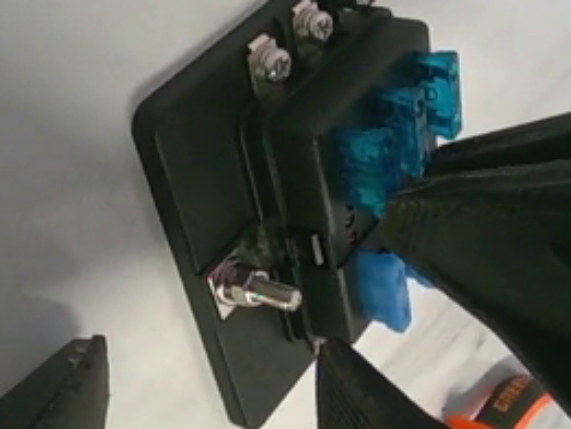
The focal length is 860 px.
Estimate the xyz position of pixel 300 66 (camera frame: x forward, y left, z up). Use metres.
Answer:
(0.164, -0.003, 0.028)

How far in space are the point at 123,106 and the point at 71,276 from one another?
29 mm

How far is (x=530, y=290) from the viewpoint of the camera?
137 millimetres

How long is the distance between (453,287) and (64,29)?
7.7 centimetres

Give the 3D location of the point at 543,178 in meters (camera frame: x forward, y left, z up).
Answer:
(0.132, -0.038, 0.005)

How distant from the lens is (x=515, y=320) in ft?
0.47

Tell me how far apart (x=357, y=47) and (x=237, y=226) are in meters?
0.04

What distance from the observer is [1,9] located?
0.373 feet

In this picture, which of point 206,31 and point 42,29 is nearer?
point 42,29

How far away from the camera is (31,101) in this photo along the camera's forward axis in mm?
122

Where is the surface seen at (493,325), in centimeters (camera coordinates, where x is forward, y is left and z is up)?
(14.7, -3.5, -1.9)

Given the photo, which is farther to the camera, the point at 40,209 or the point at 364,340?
the point at 364,340

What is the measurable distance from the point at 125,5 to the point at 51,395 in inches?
2.40

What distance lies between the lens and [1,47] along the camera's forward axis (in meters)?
0.12

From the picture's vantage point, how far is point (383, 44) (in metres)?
0.17

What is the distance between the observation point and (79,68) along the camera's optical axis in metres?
0.13

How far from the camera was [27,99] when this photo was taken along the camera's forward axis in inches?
4.76

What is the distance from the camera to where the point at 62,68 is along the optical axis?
125mm

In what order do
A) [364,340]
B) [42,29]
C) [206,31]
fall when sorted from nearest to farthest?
1. [42,29]
2. [206,31]
3. [364,340]

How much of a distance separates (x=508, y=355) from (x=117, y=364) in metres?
0.23

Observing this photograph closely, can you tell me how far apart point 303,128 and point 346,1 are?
0.04m

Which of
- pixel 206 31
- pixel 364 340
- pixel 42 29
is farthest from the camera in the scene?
pixel 364 340

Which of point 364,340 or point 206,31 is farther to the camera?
point 364,340
